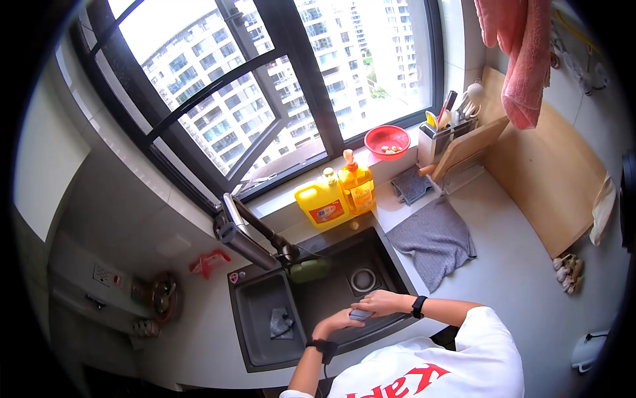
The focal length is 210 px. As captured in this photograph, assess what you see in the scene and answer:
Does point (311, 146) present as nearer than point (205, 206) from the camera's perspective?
No

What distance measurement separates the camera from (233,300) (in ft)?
2.333

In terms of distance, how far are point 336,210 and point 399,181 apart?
288mm

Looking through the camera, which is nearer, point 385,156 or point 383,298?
point 383,298

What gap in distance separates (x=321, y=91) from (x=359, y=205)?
0.403m

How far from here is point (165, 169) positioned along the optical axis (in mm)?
548

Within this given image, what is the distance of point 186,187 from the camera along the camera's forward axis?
636mm

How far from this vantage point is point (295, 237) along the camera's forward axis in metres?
0.763

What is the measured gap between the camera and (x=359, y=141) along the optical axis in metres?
0.753

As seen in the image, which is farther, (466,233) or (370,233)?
(370,233)

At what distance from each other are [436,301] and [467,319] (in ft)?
0.348

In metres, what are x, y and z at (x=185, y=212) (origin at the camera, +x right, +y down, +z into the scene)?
(-0.499, 0.037, 0.605)

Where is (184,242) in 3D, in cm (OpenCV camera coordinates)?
(-57.7, 16.6, 68.0)

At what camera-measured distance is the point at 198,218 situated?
67.6cm

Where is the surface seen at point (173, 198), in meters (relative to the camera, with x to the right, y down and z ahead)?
(-0.521, -0.013, 0.564)

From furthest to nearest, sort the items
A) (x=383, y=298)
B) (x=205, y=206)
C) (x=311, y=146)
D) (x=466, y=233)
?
(x=311, y=146) → (x=205, y=206) → (x=466, y=233) → (x=383, y=298)

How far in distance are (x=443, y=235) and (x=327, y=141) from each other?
1.734 ft

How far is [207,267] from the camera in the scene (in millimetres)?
782

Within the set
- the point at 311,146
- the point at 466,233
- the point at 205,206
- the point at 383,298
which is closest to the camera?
the point at 383,298

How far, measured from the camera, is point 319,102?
0.571 m

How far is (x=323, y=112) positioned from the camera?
0.601 metres

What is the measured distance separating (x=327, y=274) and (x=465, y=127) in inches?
32.01

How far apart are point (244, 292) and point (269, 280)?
0.456ft
